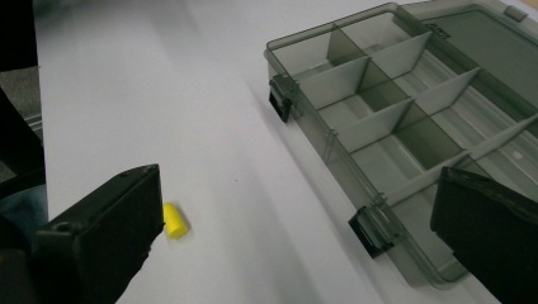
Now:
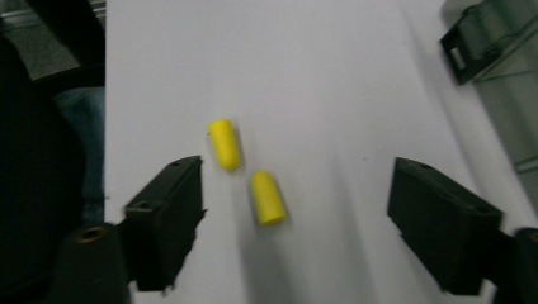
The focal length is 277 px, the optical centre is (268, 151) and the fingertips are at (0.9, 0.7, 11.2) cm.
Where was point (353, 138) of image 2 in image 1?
[227, 169]
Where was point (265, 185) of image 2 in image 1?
[169, 210]
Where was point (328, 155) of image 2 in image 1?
[211, 183]
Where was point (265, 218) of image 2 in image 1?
[170, 230]
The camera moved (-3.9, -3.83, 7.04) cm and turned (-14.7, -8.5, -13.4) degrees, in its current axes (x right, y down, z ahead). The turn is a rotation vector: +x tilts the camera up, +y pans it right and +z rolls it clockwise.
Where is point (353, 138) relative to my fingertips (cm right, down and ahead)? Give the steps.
Match in image 1: (227, 169)
Lens distortion: small
Without the rotation = (227, 169) rotated by (14.7, 8.5, 13.4) degrees = (273, 93)
Disparity in x = 273 - 353 = -80 px
Pixels from centre = 273 - 268 = 5 px
Depth = (focal length * move right - pixels from centre * move ahead) / disparity = (277 * (-3.9) - 5 * 7.04) / (-80) = (-1080.3 - 35.2) / (-80) = -1115.5 / (-80) = 13.9 cm
Right of the camera = (x - centre x) * depth / focal length = (353 - 268) * 13.9 / 277 = 4.3 cm
Down from the camera = (y - centre y) * depth / focal length = (138 - 151) * 13.9 / 277 = -0.7 cm
Offset = (right, down, depth) - fingertips = (4.3, -0.7, 13.9) - (0.9, 0.7, 11.2) = (3.4, -1.4, 2.7) cm
Between the fingers? no
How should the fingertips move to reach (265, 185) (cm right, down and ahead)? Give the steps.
Match in image 1: (169, 210)
Lens distortion: small
Without the rotation = (169, 210) rotated by (14.7, 8.5, 13.4) degrees = (212, 119)
Disparity in y = 119 - 185 = -66 px
Pixels from centre = 119 - 151 = -32 px
Depth = (focal length * move down - pixels from centre * move ahead) / disparity = (277 * (-3.83) - (-32) * 7.04) / (-66) = (-1060.91 - (-225.28)) / (-66) = -835.63 / (-66) = 12.7 cm
Right of the camera = (x - centre x) * depth / focal length = (265 - 268) * 12.7 / 277 = -0.1 cm
Down from the camera = (y - centre y) * depth / focal length = (185 - 151) * 12.7 / 277 = 1.6 cm
Offset = (right, down, depth) - fingertips = (-0.1, 1.6, 12.7) - (0.9, 0.7, 11.2) = (-1.0, 0.9, 1.5) cm
Between the fingers? maybe
